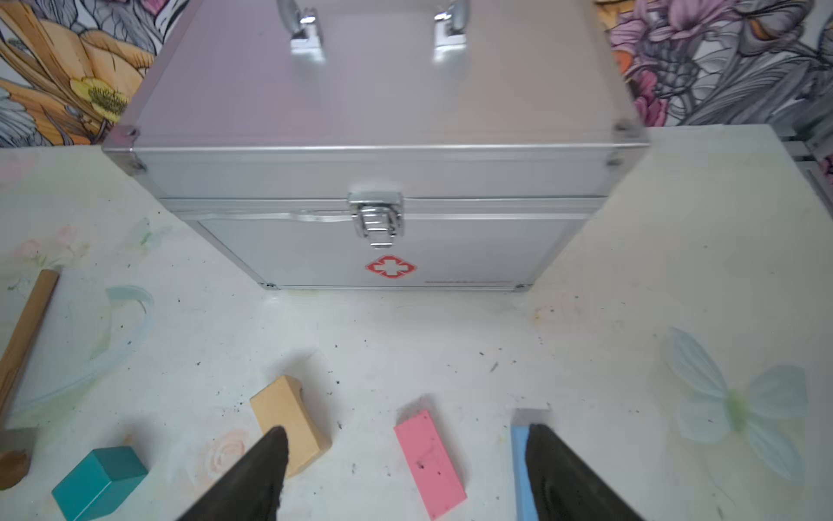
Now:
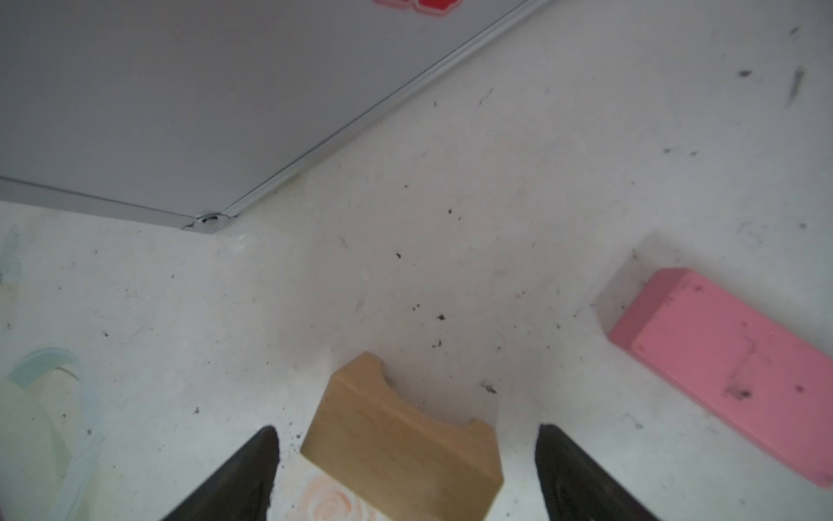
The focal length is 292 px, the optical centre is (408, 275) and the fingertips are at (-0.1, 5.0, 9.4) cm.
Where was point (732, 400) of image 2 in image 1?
[417, 467]
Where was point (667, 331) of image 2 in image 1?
[409, 428]
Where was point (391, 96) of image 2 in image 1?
[366, 286]
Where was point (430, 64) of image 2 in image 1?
[384, 285]
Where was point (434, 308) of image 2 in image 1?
[337, 377]
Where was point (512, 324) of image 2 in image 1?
[363, 401]
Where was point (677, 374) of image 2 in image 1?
[405, 447]
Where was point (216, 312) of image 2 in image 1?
[242, 323]
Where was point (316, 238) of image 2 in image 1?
[307, 318]
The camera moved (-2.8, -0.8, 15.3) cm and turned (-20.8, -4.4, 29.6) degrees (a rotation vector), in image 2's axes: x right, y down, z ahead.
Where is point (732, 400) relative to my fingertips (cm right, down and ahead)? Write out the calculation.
Match in image 1: (417, 467)
Lens distortion: small
Without the rotation = (417, 467) rotated by (20.8, 4.4, -29.6) degrees = (494, 316)
Parallax in x = 494 − 732 = -238 px
Pixels from centre = 494 − 408 = 86 px
Depth = (focal length × move right − pixels from centre × move ahead) ÷ parallax = (292 × (-2.8) − 86 × 15.3) ÷ (-238) = (-817.6 − 1315.8) ÷ (-238) = -2133.4 ÷ (-238) = 9.0 cm
Right of the camera ≈ 10.0 cm
Down from the camera ≈ 3.5 cm
From the fingertips = (right, down, depth) − fingertips = (10.0, 3.5, 9.0) − (-0.1, 5.0, 9.4) = (10.1, -1.5, -0.4) cm
Is that point where the fingertips would close? no
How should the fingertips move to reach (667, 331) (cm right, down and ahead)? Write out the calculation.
Match in image 1: (409, 428)
Lens distortion: small
Without the rotation = (409, 428) rotated by (20.8, 4.4, -29.6) degrees = (473, 292)
Parallax in x = 473 − 667 = -194 px
Pixels from centre = 473 − 408 = 65 px
Depth = (focal length × move right − pixels from centre × move ahead) ÷ parallax = (292 × (-2.8) − 65 × 15.3) ÷ (-194) = (-817.6 − 994.5) ÷ (-194) = -1812.1 ÷ (-194) = 9.3 cm
Right of the camera ≈ 8.3 cm
Down from the camera ≈ 1.6 cm
From the fingertips = (right, down, depth) − fingertips = (8.3, 1.6, 9.3) − (-0.1, 5.0, 9.4) = (8.4, -3.4, -0.1) cm
Is that point where the fingertips would close? no
